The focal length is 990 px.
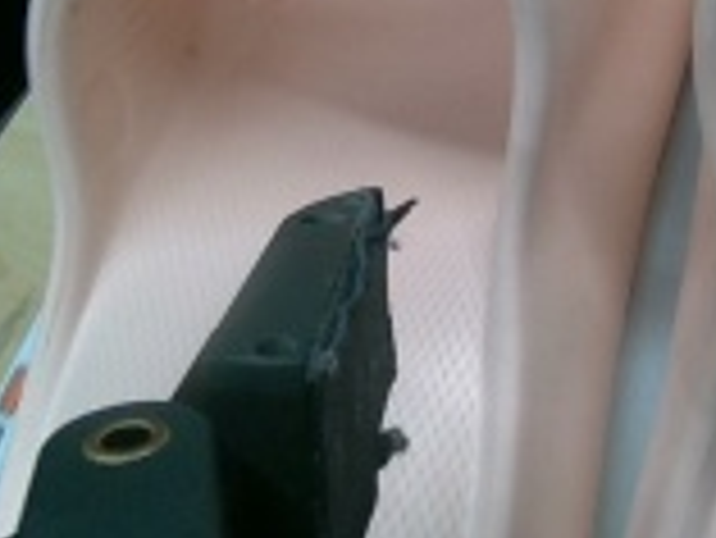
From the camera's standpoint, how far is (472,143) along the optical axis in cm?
20.3

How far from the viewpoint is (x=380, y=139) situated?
0.685 ft

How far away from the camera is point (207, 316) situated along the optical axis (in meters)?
0.195

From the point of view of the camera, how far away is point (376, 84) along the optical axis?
21.2 centimetres

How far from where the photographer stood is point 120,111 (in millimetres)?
207

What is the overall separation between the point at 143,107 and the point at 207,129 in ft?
0.045

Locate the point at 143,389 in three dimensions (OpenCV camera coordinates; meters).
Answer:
(-0.039, 0.022, 0.195)

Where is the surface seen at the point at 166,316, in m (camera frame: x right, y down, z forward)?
(-0.036, 0.009, 0.200)

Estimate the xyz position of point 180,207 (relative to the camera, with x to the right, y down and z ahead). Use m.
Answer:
(-0.035, -0.013, 0.209)

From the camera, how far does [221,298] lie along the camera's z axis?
196mm

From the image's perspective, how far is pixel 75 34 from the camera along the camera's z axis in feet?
0.618

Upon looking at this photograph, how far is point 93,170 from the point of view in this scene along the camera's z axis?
0.205 meters

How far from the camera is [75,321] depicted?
0.208 m
